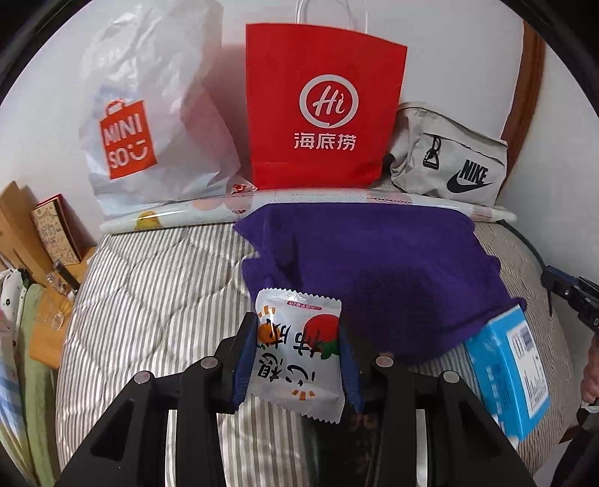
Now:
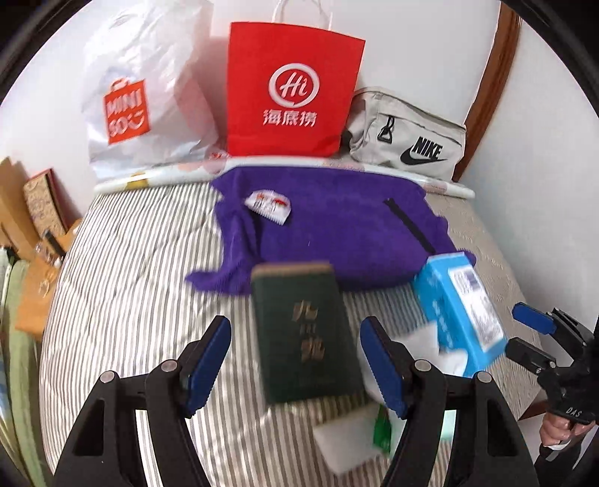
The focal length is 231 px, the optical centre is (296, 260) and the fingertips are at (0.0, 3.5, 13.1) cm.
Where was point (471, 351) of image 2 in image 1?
[518, 418]
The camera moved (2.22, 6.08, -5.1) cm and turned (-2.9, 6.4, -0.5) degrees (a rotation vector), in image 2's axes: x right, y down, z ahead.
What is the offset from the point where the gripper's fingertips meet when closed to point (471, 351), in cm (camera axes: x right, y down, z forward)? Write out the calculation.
Same point in image 1: (518, 418)
Lens distortion: too large to triangulate
Depth ≈ 18.7 cm
Right of the camera ≈ 19.6 cm
Down from the camera ≈ 10.2 cm
Offset = (right, down, depth) − fingertips = (19.6, 10.2, 18.7) − (0.0, 3.5, 13.1) = (19.6, 6.7, 5.6) cm
If I closed now, would that point be between the fingertips? no
